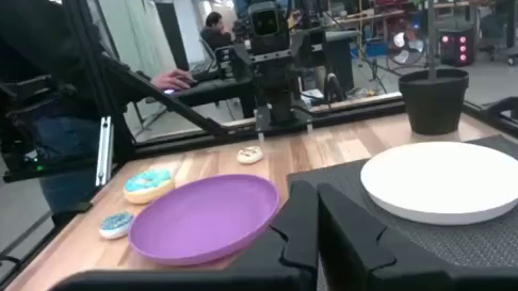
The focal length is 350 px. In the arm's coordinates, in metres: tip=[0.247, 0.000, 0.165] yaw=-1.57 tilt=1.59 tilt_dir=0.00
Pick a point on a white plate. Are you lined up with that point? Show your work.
White plate: pixel (438, 182)
Spot straight below the gripper: below the image
Offset right in the image ~ 0.170 m
Offset up in the image ~ 0.308 m
Image right, in the arm's axes = (cos(yaw), sin(yaw)) = (cos(-1.57), sin(-1.57)) = (0.001, -1.000)
Image up, in the arm's axes = (-sin(yaw), cos(yaw)) = (1.000, 0.001)
Move = offset right * image right + offset up * image up = 0.170 * (0.001, -1.000) + 0.308 * (1.000, 0.001) = (0.308, -0.170) m
New position = tip + move = (0.247, 0.000) + (0.308, -0.170) = (0.555, -0.170) m
Distance to move = sqrt(0.308**2 + (-0.170)**2) = 0.352 m
Lined up (within 0.02 m)? 0.352 >= 0.02, so no
